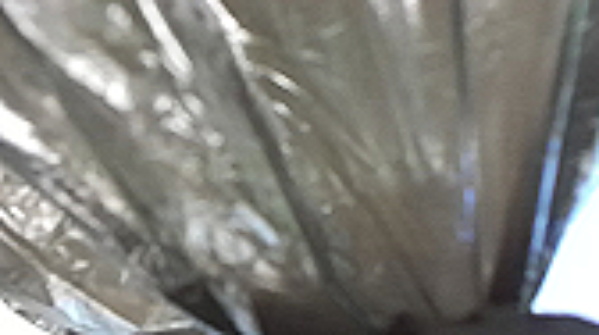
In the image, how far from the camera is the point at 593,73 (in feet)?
0.370

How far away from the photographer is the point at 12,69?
0.314 ft

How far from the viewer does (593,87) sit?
115 millimetres

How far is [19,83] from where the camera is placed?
0.097 m

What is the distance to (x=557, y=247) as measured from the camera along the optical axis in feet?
0.433
